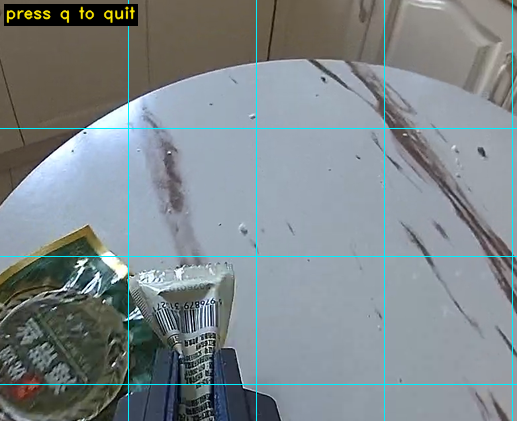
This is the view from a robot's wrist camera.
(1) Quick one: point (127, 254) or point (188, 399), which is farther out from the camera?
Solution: point (127, 254)
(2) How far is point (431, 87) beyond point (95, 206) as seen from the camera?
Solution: around 0.142 metres
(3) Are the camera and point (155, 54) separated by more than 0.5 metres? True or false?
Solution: true
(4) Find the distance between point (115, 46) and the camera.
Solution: around 1.055 metres
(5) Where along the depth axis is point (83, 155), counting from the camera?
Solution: around 0.205 metres
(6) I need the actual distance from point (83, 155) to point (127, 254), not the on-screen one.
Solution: around 0.073 metres
